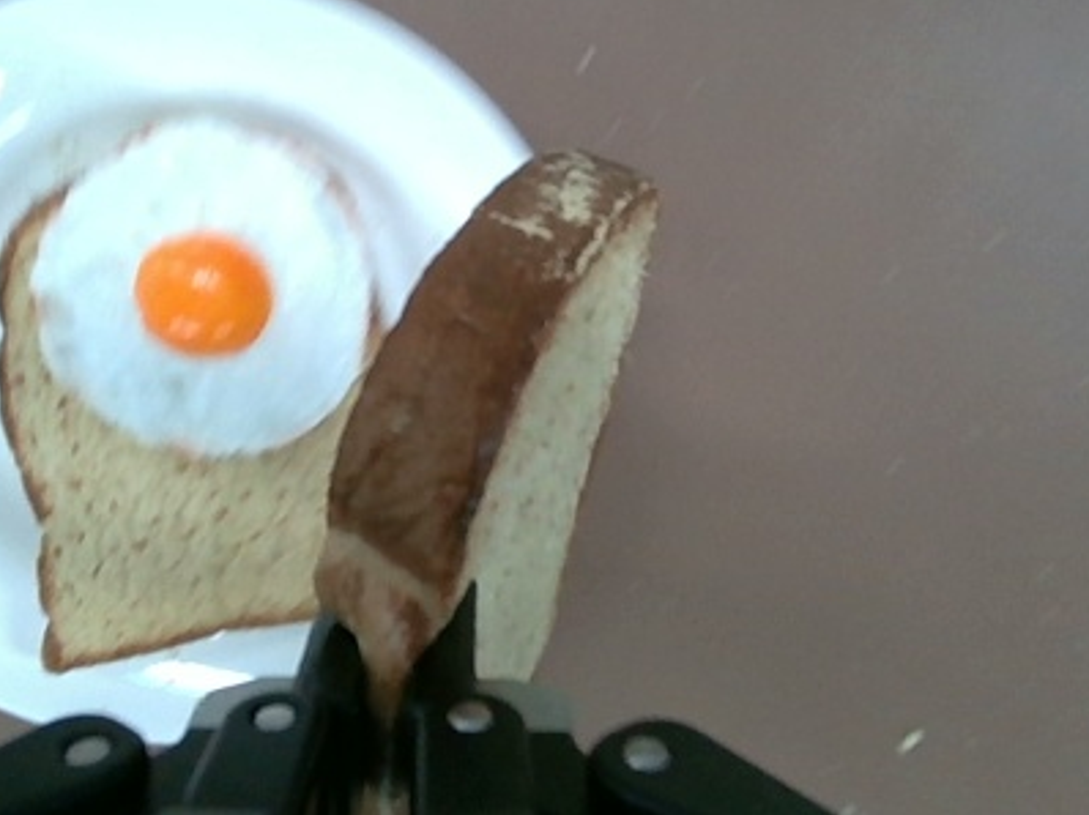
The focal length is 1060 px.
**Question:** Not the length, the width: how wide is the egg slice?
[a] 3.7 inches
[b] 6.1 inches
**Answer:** a

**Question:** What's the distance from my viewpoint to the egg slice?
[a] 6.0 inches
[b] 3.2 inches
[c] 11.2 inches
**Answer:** c

